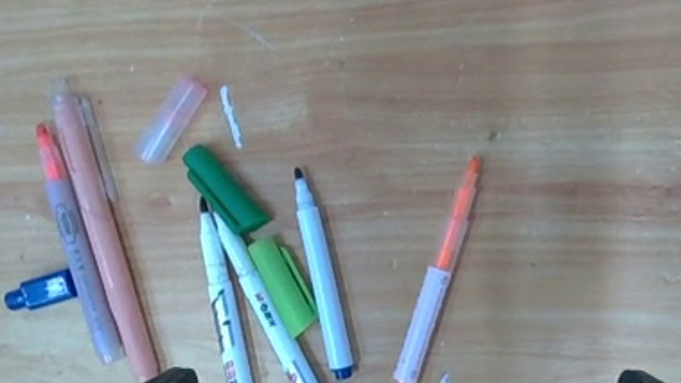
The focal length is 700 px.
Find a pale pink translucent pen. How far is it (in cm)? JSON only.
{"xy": [65, 103], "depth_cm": 29.3}
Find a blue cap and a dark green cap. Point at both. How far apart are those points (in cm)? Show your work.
Blue cap: at (49, 288), depth ≈ 29.8 cm
Dark green cap: at (229, 198), depth ≈ 28.2 cm
Difference across the image ≈ 8.9 cm
Depth difference = 29.8 − 28.2 = 1.6 cm
Total distance = √(difference across the image² + depth difference²) = √(8.9² + 1.6²) = 9.0 cm
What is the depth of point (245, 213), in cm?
28.2
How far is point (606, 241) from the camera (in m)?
0.274
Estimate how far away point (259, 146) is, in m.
0.288
